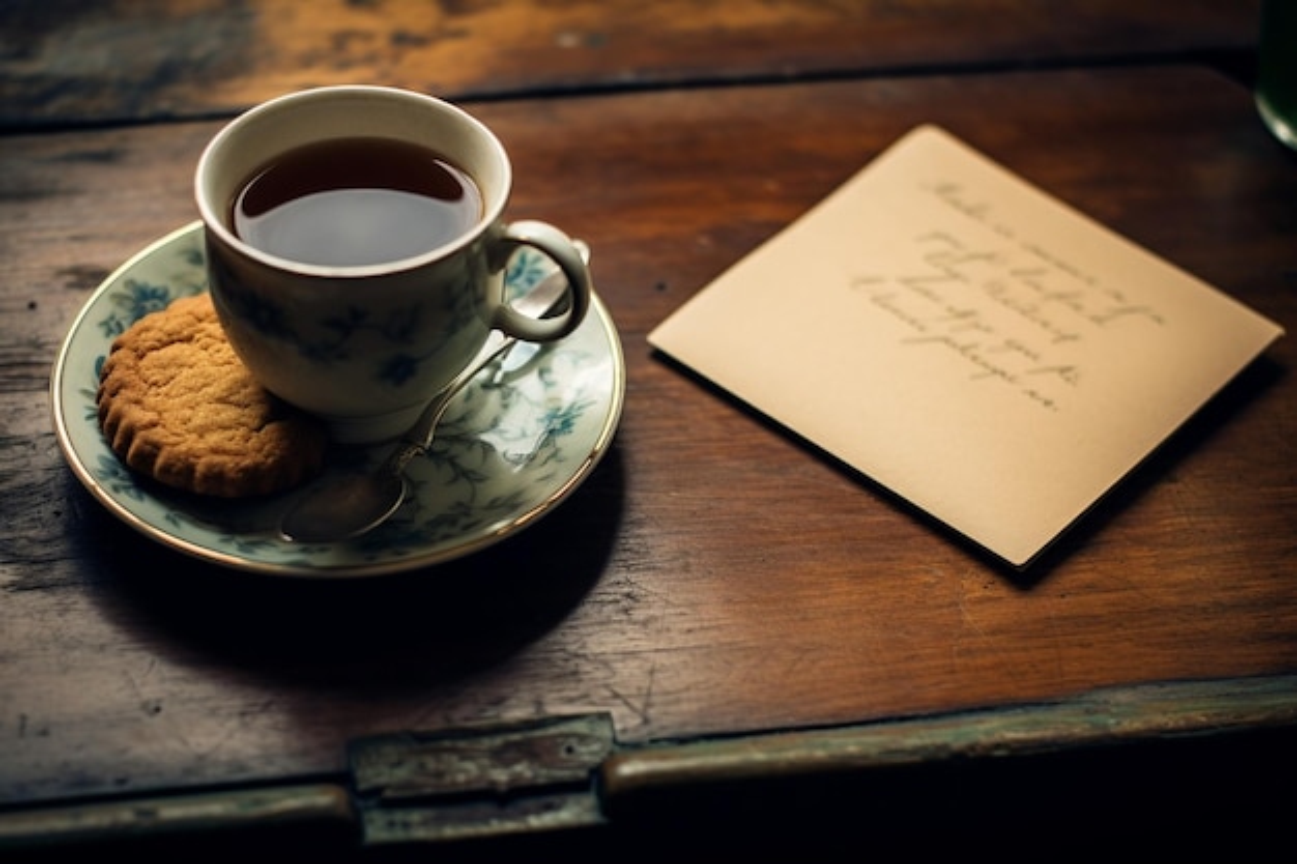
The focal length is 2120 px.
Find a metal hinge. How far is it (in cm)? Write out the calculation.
Pixel: (479, 780)
Opposite edges: (355, 794), (612, 751)
Span in the image = √((612 − 355)² + (794 − 751)²) = 261 px
Physical span ≈ 6.2 cm
Distance = focal length × physical span ÷ span in the image = 2120 × 6.2 ÷ 261 = 50.4 cm
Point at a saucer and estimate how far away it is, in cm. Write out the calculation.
Pixel: (448, 483)
Opposite edges: (54, 425), (606, 450)
Span in the image = √((606 − 54)² + (450 − 425)²) = 553 px
Physical span ≈ 14.2 cm
Distance = focal length × physical span ÷ span in the image = 2120 × 14.2 ÷ 553 = 54.4 cm
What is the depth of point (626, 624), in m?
0.533
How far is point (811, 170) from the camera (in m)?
0.662
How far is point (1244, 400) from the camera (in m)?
0.599
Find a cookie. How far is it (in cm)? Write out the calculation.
Pixel: (199, 409)
Opposite edges: (110, 347), (301, 481)
Span in the image = √((301 − 110)² + (481 − 347)²) = 233 px
Physical span ≈ 5.9 cm
Distance = focal length × physical span ÷ span in the image = 2120 × 5.9 ÷ 233 = 53.7 cm
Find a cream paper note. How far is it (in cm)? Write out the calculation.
Pixel: (966, 344)
Opposite edges: (674, 313), (1240, 369)
Span in the image = √((1240 − 674)² + (369 − 313)²) = 569 px
Physical span ≈ 16.3 cm
Distance = focal length × physical span ÷ span in the image = 2120 × 16.3 ÷ 569 = 60.7 cm
